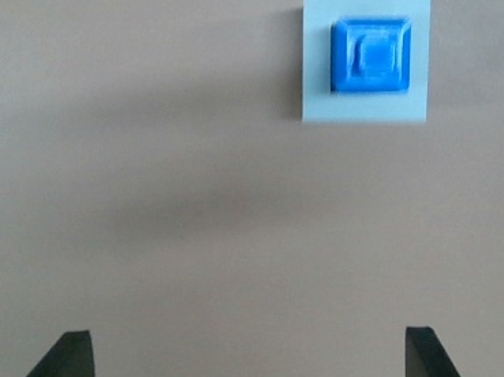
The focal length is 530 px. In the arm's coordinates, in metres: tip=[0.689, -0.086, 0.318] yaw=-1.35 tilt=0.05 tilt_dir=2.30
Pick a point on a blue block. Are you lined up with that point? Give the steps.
Blue block: pixel (361, 85)
Where the gripper would land: (293, 148)
Error right in the picture: about 0.051 m
Error up in the picture: about 0.060 m
Picture right, in the arm's axes = (cos(yaw), sin(yaw)) = (cos(-1.35), sin(-1.35)) = (0.219, -0.976)
Picture up, in the arm's axes = (-sin(yaw), cos(yaw)) = (0.976, 0.219)
Move = error right * picture right + error up * picture up = 0.051 * (0.219, -0.976) + 0.060 * (0.976, 0.219) = (0.070, -0.037) m
New position = tip + move = (0.689, -0.086) + (0.070, -0.037) = (0.759, -0.123) m
Distance to move = sqrt(0.070^2 + (-0.037)^2) = 0.079 m
Lined up (within 0.02 m)? 0.079 >= 0.02, so no
